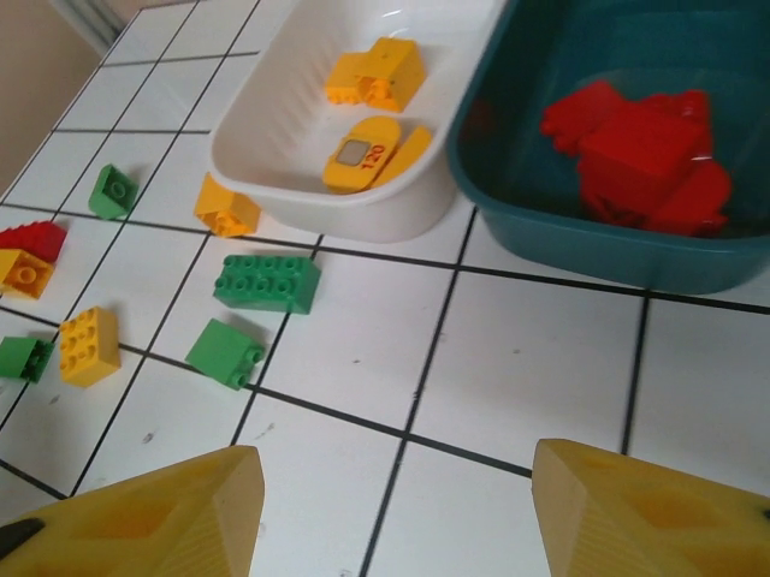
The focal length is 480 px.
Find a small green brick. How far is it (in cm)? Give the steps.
Position in the image: (113, 195)
Opposite edges: (104, 218), (122, 173)
Apparent size = sqrt((122 - 104)^2 + (218 - 173)^2) = 48 px
True size ≈ 4.2 cm
Depth = focal length * true size / apparent size = 480 * 4.2 / 48 = 42.0 cm
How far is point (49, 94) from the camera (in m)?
0.584
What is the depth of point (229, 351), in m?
0.288
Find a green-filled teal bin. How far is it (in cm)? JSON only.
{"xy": [551, 47], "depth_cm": 31.5}
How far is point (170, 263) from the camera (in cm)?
36.3
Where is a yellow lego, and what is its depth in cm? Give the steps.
Position in the image: (89, 349)
Opposite edges: (87, 311), (91, 385)
Apparent size = sqrt((91 - 87)^2 + (385 - 311)^2) = 74 px
True size ≈ 5.2 cm
Depth = focal length * true size / apparent size = 480 * 5.2 / 74 = 33.7 cm
